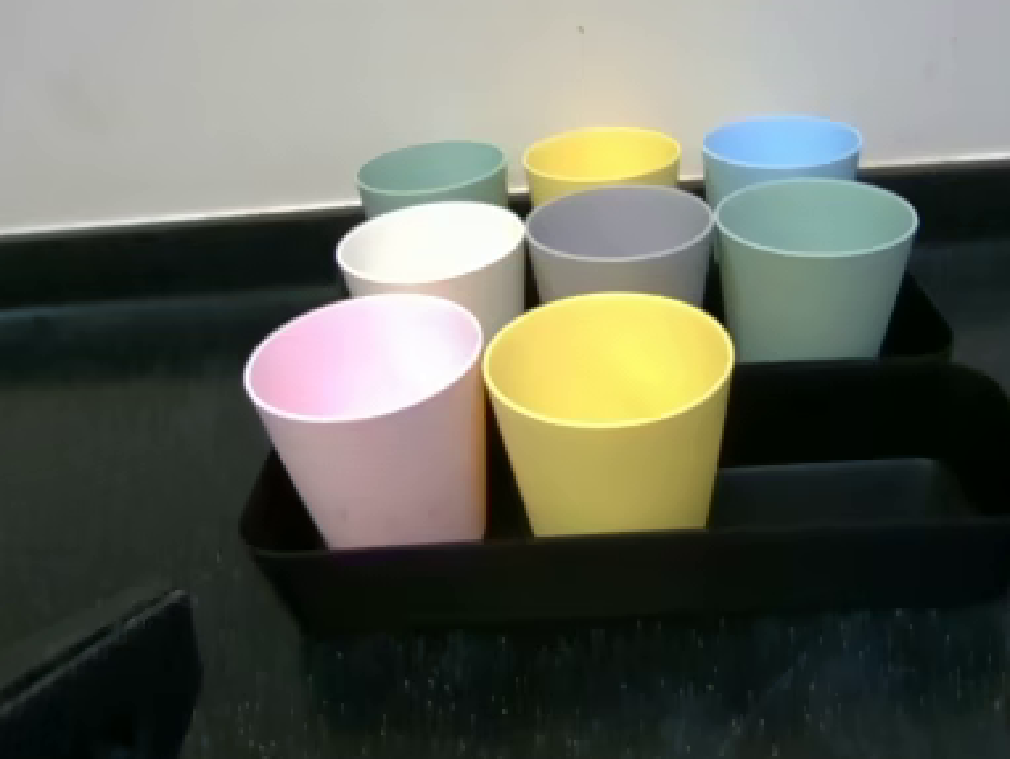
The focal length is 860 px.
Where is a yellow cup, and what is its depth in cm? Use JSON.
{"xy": [609, 368], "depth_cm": 34.8}
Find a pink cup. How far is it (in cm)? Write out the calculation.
Location: (360, 376)
Opposite edges: (359, 298), (374, 546)
Apparent size = √((374 - 359)² + (546 - 298)²) = 248 px
Physical size ≈ 9.8 cm
Distance from the camera = focal length · physical size / apparent size = 860 · 9.8 / 248 = 34.0 cm
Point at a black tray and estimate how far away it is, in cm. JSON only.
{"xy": [889, 479], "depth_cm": 36.9}
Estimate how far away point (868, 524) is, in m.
0.285
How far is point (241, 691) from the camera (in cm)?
30.4
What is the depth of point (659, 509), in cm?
29.5
